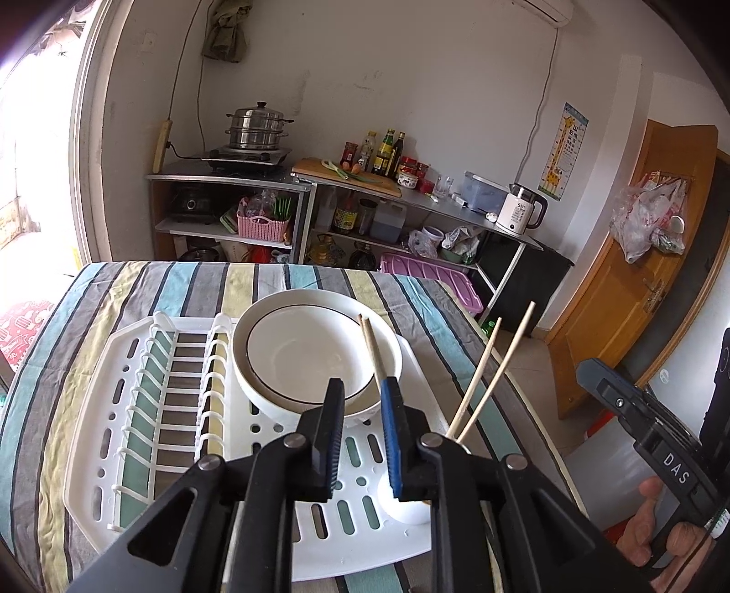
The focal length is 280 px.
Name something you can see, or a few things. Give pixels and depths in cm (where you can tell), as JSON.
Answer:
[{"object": "striped tablecloth", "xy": [192, 283], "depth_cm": 37.1}, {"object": "white dish rack", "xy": [137, 388], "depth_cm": 20.6}, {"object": "wooden door", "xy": [608, 304]}, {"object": "cup", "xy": [406, 502]}]

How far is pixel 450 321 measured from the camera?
46.8 centimetres

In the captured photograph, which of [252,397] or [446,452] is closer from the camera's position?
[446,452]

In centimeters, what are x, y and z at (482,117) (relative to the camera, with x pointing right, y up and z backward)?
(66.6, 107.3, -114.5)

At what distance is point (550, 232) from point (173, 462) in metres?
2.172

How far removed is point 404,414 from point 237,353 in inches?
6.70

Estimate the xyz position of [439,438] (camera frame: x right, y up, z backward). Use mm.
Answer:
(24, -38, -78)

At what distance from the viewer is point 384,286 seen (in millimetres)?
498

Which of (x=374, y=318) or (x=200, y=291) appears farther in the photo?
(x=200, y=291)

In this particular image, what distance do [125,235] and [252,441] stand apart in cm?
111.5

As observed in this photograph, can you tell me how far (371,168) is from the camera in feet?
4.311

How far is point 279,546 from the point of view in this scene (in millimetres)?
42

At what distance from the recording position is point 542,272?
1.543 m

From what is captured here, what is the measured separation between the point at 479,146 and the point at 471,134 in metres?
0.082

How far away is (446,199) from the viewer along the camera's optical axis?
51.89 inches

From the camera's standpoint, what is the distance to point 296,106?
3.630 ft

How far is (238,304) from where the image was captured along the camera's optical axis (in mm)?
366
